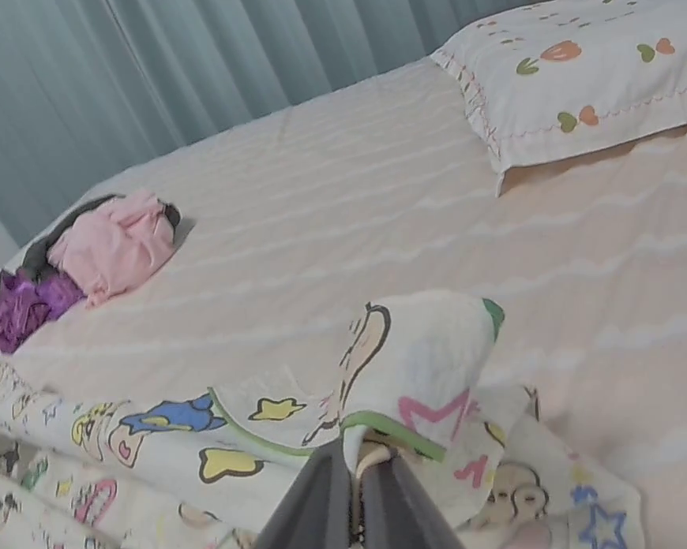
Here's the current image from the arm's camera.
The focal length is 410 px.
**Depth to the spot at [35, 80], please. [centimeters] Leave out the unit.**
157.3

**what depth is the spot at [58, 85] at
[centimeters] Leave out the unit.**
158.5

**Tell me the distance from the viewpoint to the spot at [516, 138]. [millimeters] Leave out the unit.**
379

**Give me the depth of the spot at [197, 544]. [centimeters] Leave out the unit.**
21.3

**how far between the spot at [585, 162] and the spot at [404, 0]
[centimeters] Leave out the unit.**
123.5

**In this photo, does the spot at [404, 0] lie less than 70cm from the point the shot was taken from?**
No

